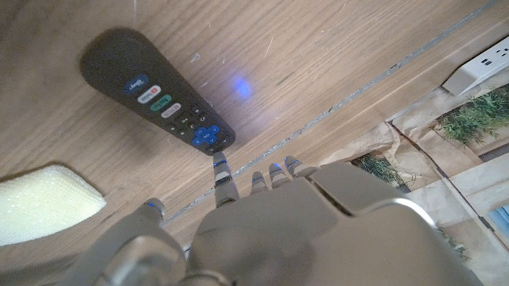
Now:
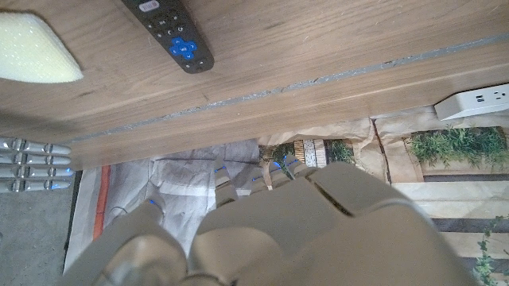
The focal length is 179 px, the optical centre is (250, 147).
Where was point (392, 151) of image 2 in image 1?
[428, 144]
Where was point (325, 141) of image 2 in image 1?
[353, 161]
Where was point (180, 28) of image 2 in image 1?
[203, 118]
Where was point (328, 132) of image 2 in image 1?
[351, 151]
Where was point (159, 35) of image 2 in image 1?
[182, 133]
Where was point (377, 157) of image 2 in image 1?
[416, 157]
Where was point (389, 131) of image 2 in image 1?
[412, 126]
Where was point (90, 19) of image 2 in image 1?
[110, 145]
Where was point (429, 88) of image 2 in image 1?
[434, 73]
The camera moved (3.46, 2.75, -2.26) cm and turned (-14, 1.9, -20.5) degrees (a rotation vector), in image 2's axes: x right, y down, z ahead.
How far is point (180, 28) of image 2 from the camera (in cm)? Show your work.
Match in image 1: (203, 118)
Lens distortion: small, but non-square pixels can throw off triangulation
Depth ≈ 16.1 cm
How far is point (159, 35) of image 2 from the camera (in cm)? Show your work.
Match in image 1: (182, 133)
Lens distortion: small, but non-square pixels can throw off triangulation
Depth ≈ 16.5 cm
